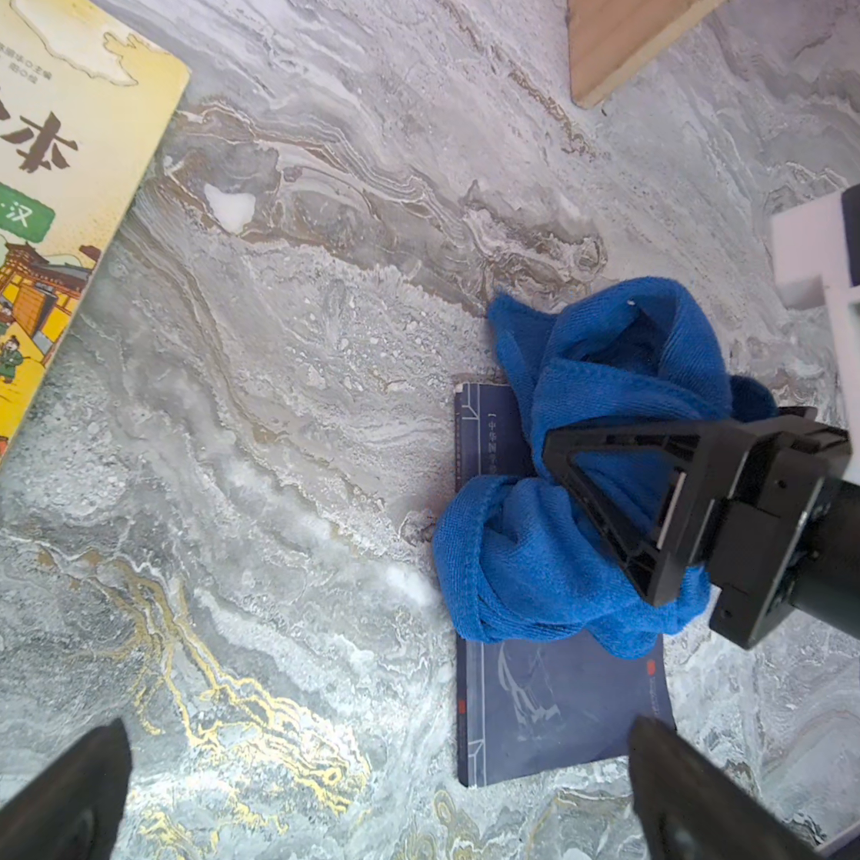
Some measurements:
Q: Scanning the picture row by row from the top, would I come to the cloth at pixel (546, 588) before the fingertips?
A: Yes.
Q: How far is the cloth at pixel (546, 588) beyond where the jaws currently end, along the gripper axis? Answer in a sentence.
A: Looking down the gripper's axis, the fingertips are behind the cloth at pixel (546, 588) by 11.0 cm.
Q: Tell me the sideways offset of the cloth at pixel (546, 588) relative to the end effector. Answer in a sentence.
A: The horizontal offset in the image from the tool tip to the cloth at pixel (546, 588) is 7.1 cm right.
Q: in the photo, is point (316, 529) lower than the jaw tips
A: No.
